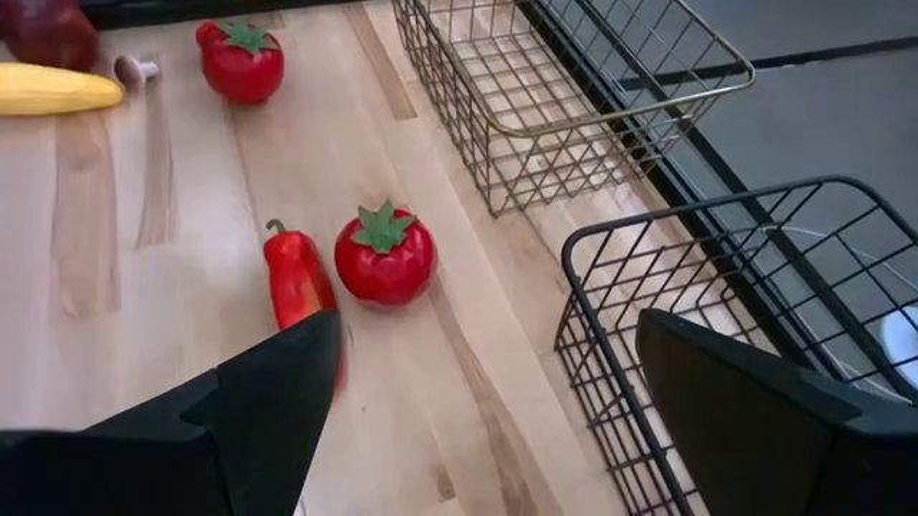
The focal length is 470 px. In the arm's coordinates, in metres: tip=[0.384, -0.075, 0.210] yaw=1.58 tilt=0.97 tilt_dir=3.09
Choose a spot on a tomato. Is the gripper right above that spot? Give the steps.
Tomato: at (383, 245)
Where the gripper would land: (443, 482)
Gap right in the image ≈ -0.045 m
Gap up in the image ≈ 0.125 m
Image right, in the arm's axes = (cos(yaw), sin(yaw)) = (cos(1.58), sin(1.58)) = (-0.009, 1.000)
Image up, in the arm's axes = (-sin(yaw), cos(yaw)) = (-1.000, -0.009)
Move = gap right · image right + gap up · image up = -0.045 · (-0.009, 1.000) + 0.125 · (-1.000, -0.009) = (-0.125, -0.046) m
New position = tip + move = (0.384, -0.075) + (-0.125, -0.046) = (0.259, -0.121) m
Length of the move = √((-0.125)² + (-0.046)²) = 0.133 m
Lined up (within 0.02 m)? 0.133 ≥ 0.02, so no
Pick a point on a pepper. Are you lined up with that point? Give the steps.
Pepper: at (301, 284)
Where the gripper would land: (443, 482)
Gap right in the image ≈ -0.099 m
Gap up in the image ≈ 0.112 m
Image right, in the arm's axes = (cos(yaw), sin(yaw)) = (cos(1.58), sin(1.58)) = (-0.009, 1.000)
Image up, in the arm's axes = (-sin(yaw), cos(yaw)) = (-1.000, -0.009)
Move = gap right · image right + gap up · image up = -0.099 · (-0.009, 1.000) + 0.112 · (-1.000, -0.009) = (-0.111, -0.100) m
New position = tip + move = (0.384, -0.075) + (-0.111, -0.100) = (0.273, -0.175) m
Length of the move = √((-0.111)² + (-0.100)²) = 0.149 m
Lined up (within 0.02 m)? 0.149 ≥ 0.02, so no
